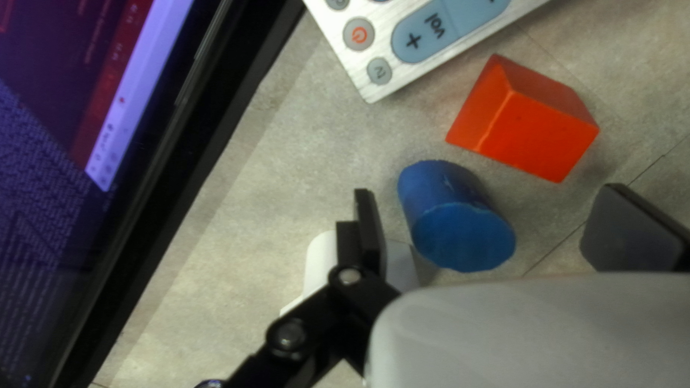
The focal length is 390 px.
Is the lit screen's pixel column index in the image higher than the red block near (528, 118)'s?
no

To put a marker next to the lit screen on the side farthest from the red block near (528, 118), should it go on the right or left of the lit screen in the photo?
left

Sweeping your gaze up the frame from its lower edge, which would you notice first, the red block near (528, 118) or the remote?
the red block

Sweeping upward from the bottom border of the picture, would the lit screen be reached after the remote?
no

